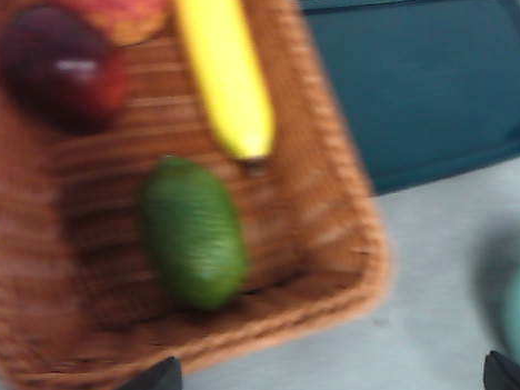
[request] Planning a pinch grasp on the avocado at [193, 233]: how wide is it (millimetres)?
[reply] Around 51 mm across.
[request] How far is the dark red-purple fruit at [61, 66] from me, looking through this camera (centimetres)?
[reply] 25.4 cm, roughly.
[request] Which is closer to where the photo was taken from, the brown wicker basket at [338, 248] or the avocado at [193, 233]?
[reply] Pretty sure it's the avocado.
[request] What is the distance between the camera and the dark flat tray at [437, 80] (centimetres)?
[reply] The dark flat tray at [437, 80] sits about 40.5 cm away.
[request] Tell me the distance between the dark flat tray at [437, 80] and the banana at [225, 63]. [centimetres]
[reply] I get 18.0 cm.
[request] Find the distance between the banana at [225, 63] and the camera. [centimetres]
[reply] Maybe 30.3 cm.
